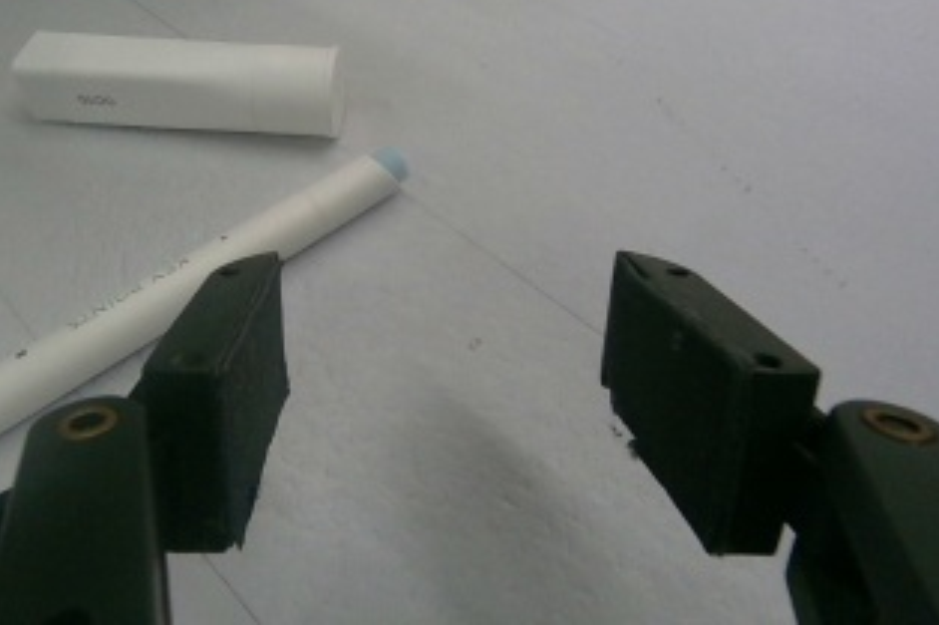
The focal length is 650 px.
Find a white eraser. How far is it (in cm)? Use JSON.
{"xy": [174, 85], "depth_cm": 17.3}
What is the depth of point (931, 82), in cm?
21.5
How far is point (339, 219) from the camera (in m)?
0.162
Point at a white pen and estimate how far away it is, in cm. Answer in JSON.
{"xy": [115, 315], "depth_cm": 13.7}
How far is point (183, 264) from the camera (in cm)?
14.5
